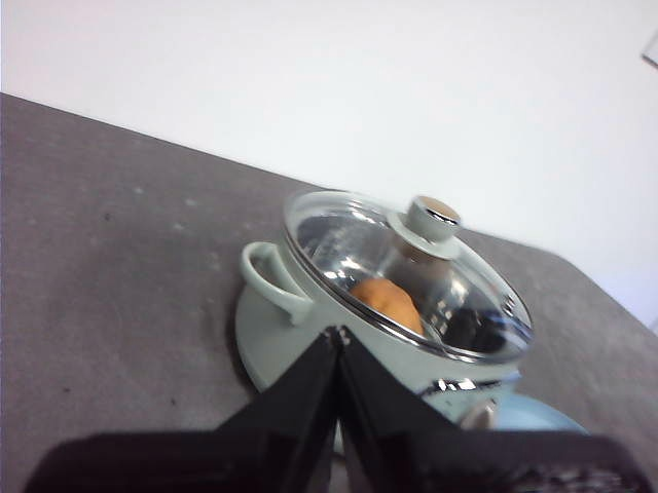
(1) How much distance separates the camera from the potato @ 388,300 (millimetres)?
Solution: roughly 420 millimetres
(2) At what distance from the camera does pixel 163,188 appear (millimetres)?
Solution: roughly 631 millimetres
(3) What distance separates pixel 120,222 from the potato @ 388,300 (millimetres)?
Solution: roughly 315 millimetres
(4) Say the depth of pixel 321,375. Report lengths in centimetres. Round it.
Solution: roughly 10 centimetres
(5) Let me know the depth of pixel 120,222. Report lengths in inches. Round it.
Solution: roughly 21 inches
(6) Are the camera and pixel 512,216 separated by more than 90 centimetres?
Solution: yes
